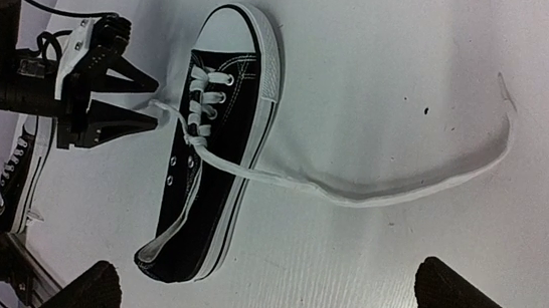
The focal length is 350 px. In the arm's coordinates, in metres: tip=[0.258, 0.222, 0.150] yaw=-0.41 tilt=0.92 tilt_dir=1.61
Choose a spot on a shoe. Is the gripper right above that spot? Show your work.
Shoe: pixel (231, 89)
Spot straight below the gripper: (382, 243)
Error right in the picture ≈ -0.105 m
Error up in the picture ≈ 0.124 m
Picture right, in the arm's axes = (cos(yaw), sin(yaw)) = (cos(-0.41), sin(-0.41)) = (0.917, -0.399)
Picture up, in the arm's axes = (-sin(yaw), cos(yaw)) = (0.399, 0.917)
Move = error right × picture right + error up × picture up = -0.105 × (0.917, -0.399) + 0.124 × (0.399, 0.917) = (-0.047, 0.156) m
New position = tip + move = (0.258, 0.222) + (-0.047, 0.156) = (0.211, 0.378) m
Length of the move = √((-0.047)² + 0.156²) = 0.163 m
Lined up (within 0.02 m)? 0.163 ≥ 0.02, so no
